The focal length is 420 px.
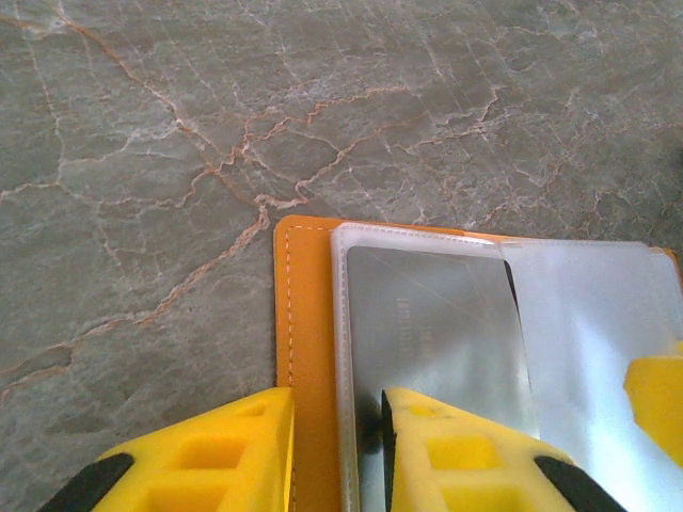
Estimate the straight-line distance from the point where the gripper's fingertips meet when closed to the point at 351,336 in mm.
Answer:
19

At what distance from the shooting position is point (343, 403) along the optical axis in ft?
0.325

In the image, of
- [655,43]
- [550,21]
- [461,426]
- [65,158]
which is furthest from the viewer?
[655,43]

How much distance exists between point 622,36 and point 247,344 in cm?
23.9

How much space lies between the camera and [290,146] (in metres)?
0.118

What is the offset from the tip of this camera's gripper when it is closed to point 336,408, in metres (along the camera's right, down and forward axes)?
(-0.001, 0.001, 0.005)

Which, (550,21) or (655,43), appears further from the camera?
(655,43)

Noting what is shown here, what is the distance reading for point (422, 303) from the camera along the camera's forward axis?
0.114m

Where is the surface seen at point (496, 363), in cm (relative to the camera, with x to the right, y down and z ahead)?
(4.5, 3.0, 11.8)

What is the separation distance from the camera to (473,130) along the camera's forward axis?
0.149m

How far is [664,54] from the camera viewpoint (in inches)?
8.72

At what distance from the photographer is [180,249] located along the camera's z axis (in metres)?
0.099

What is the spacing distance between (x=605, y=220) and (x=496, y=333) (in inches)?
3.24

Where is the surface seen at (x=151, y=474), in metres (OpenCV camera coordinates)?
(-0.027, 0.032, 0.061)

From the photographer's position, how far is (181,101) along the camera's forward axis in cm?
10.9

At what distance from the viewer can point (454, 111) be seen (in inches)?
5.80

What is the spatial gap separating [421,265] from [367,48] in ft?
0.250

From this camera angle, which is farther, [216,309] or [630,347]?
[630,347]

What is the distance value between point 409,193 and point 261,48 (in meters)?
0.061

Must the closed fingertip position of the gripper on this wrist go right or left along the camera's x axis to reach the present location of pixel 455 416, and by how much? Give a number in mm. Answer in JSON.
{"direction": "right", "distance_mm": 20}

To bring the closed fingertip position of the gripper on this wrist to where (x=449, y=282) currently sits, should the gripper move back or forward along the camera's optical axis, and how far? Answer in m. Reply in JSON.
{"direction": "forward", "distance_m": 0.026}

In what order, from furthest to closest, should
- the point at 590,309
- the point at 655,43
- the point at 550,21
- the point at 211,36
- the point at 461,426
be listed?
1. the point at 655,43
2. the point at 550,21
3. the point at 590,309
4. the point at 211,36
5. the point at 461,426

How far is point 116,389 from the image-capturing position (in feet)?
0.282

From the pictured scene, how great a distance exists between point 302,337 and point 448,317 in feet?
0.138

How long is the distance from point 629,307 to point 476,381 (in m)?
0.076

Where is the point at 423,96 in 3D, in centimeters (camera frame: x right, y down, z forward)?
(3.0, -5.5, 14.3)
